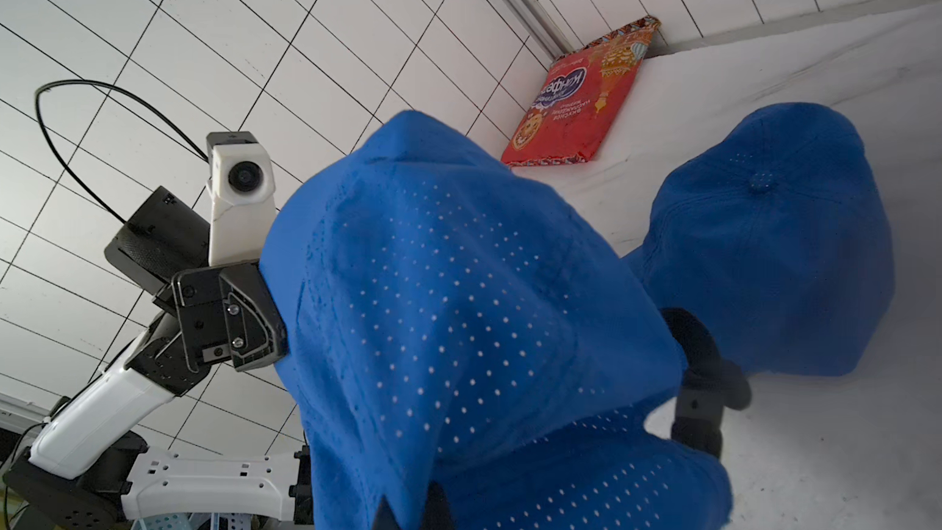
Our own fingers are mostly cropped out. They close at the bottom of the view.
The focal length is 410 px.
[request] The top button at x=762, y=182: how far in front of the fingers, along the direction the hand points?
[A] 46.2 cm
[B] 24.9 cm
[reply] B
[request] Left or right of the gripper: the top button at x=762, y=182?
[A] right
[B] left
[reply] A
